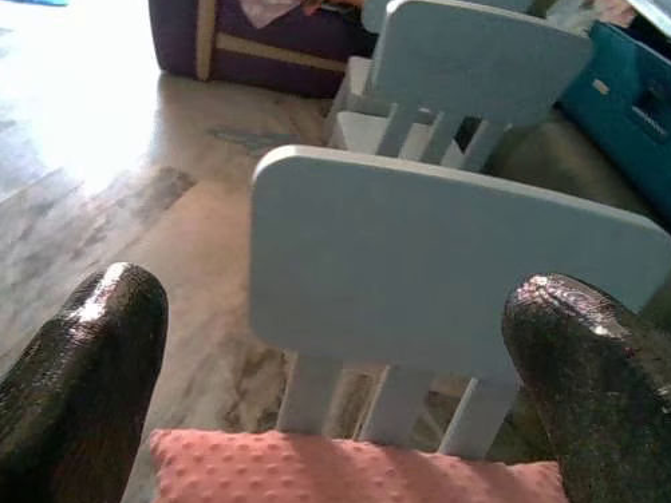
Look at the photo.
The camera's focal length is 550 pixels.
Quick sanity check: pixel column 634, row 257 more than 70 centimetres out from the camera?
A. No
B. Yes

A.

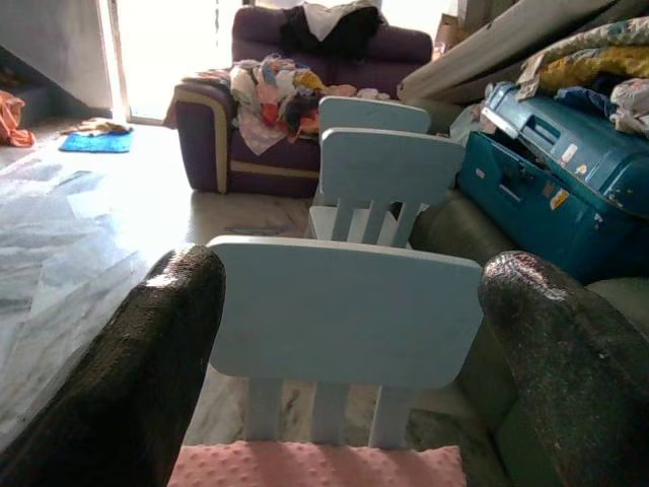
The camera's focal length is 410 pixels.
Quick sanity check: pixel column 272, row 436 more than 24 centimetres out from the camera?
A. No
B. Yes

B.

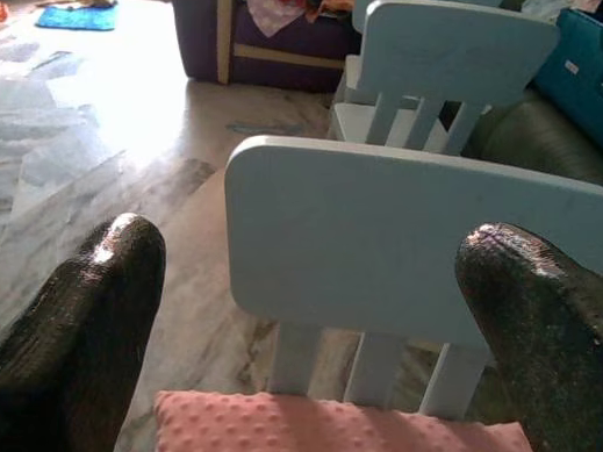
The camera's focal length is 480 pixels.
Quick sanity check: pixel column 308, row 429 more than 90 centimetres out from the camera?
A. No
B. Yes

A.

